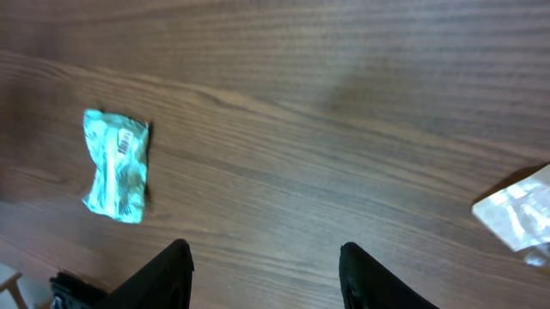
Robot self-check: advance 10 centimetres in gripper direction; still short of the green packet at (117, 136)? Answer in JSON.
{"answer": true}
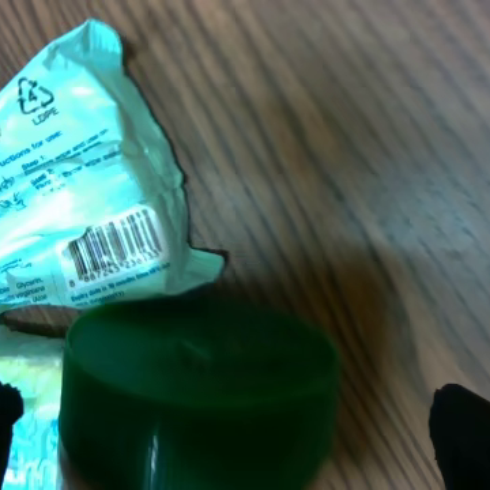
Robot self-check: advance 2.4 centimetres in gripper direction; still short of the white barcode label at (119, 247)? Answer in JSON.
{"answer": true}
